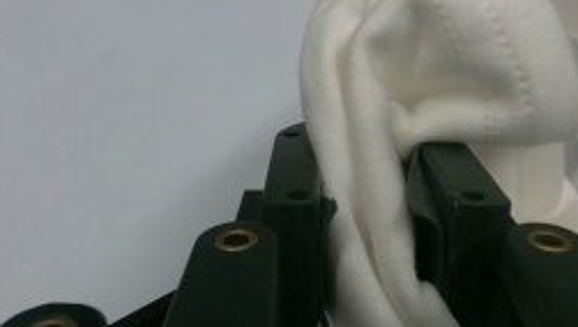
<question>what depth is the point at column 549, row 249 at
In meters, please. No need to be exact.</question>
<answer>Roughly 0.07 m.</answer>
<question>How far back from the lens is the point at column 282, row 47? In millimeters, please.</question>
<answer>Roughly 229 mm.</answer>
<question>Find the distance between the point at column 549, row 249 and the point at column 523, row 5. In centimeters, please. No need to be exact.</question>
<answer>Roughly 5 cm.</answer>
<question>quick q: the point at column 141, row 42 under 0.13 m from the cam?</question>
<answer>Nope.</answer>
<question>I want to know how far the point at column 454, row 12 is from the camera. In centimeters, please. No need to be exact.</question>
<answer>Roughly 9 cm.</answer>
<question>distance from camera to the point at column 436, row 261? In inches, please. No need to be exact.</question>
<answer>Roughly 3 in.</answer>
